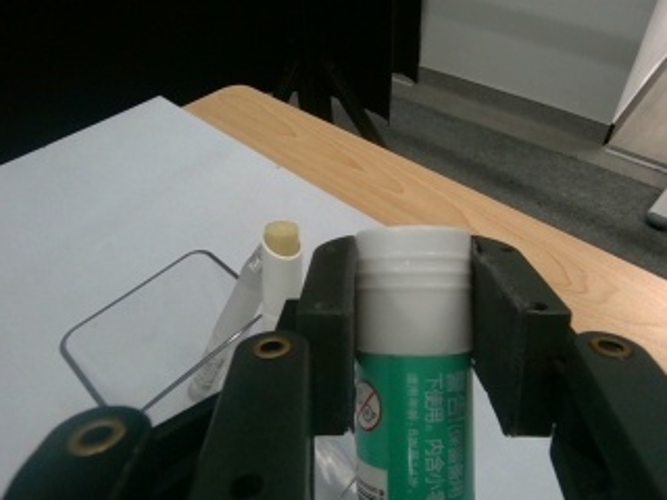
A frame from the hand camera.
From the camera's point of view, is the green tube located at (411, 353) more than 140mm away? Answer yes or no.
No

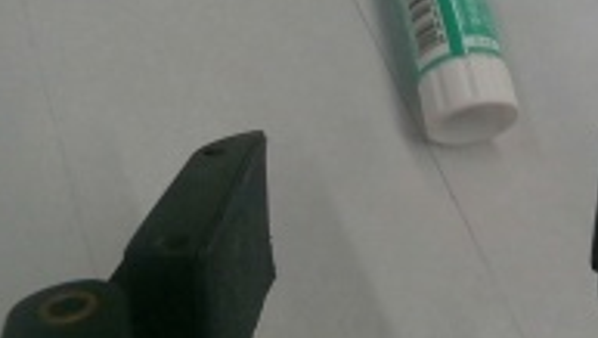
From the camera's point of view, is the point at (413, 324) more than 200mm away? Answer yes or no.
No

